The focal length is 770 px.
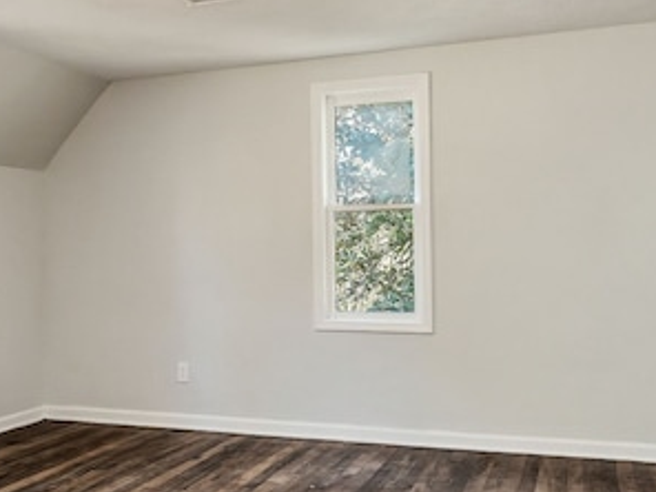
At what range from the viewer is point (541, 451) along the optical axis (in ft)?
14.6

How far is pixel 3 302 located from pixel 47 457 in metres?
1.26

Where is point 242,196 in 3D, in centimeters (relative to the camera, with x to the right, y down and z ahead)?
(-57, -33, 510)

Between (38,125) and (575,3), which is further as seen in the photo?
(38,125)

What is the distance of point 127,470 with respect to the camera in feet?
13.6

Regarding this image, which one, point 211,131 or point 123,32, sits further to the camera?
point 211,131

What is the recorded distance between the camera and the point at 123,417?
17.4ft

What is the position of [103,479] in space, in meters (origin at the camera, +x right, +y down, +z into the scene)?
(-1.18, 1.23, 3.97)

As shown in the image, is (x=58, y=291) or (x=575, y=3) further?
(x=58, y=291)

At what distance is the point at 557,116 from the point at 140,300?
2.95m

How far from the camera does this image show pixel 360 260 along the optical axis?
194 inches

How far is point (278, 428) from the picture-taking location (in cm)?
496

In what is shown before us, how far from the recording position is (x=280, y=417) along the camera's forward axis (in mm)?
4974

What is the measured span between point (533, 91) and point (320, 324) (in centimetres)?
189

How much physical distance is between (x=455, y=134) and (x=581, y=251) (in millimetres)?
998

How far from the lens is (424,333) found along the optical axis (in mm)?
4689

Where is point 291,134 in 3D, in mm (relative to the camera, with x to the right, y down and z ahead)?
(-243, -720, 4993)

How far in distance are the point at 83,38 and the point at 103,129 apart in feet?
3.75

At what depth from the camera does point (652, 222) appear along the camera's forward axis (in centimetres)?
434

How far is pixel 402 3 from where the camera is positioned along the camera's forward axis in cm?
386

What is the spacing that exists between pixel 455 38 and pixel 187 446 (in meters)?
2.91
